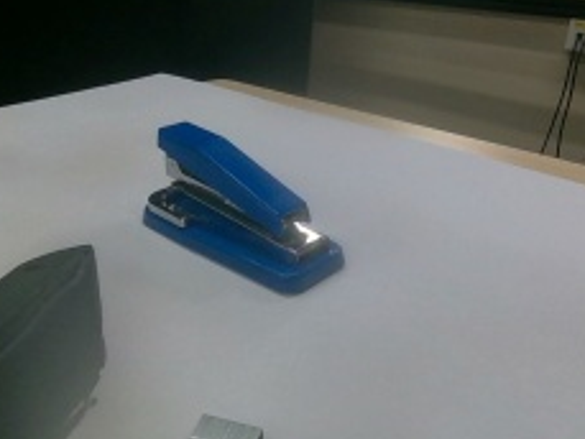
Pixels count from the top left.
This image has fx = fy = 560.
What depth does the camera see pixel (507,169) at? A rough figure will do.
44 cm.
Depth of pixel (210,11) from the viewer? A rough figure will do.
119 cm.
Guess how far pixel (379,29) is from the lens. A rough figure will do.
159 cm.
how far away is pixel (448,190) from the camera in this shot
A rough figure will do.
41 cm.
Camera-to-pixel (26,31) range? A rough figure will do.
88 cm.
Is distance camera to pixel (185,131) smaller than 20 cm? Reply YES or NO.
NO.
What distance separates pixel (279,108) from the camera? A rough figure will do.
60 cm.
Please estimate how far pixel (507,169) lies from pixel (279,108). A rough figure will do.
25 cm.
